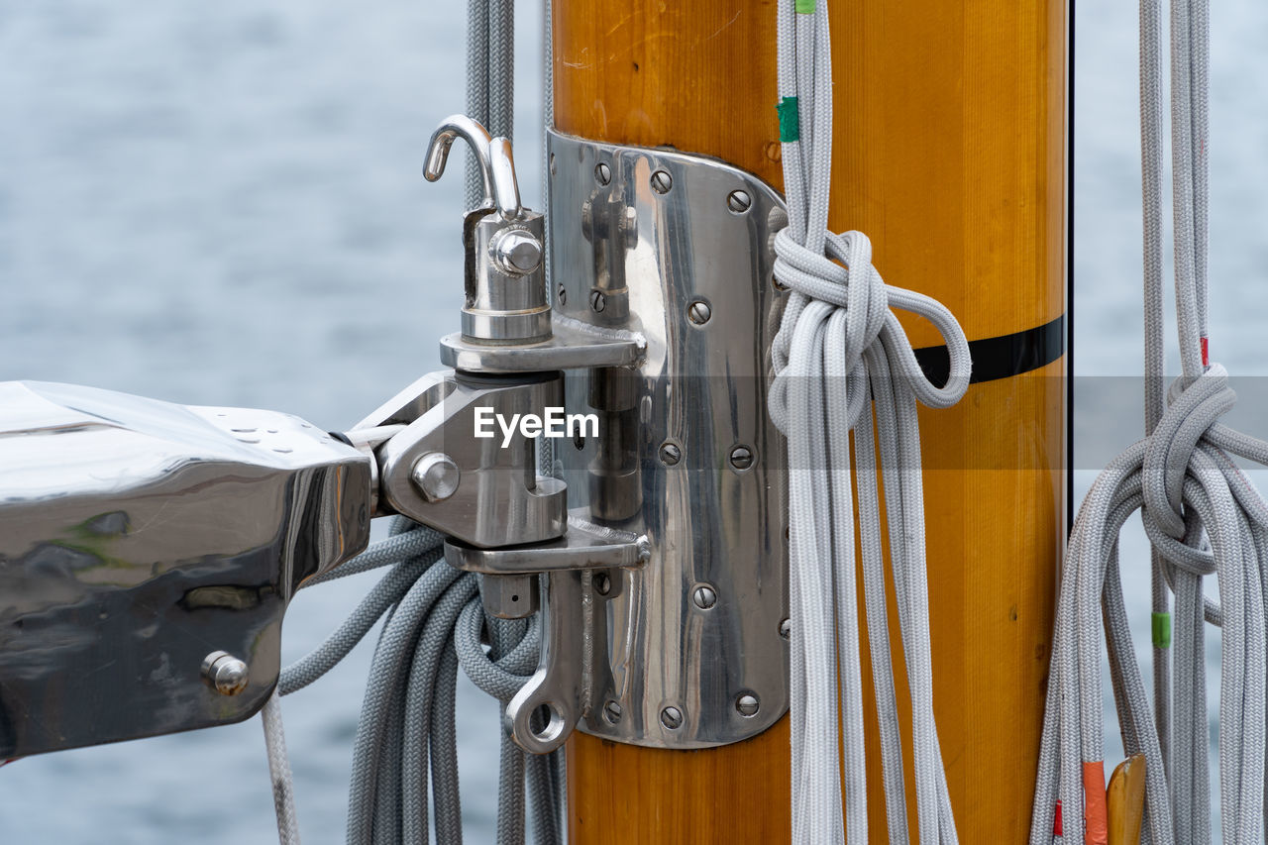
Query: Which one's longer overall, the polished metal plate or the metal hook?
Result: polished metal plate
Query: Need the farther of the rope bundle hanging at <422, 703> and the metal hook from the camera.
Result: rope bundle hanging
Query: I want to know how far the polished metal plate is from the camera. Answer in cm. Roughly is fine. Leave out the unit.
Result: 91
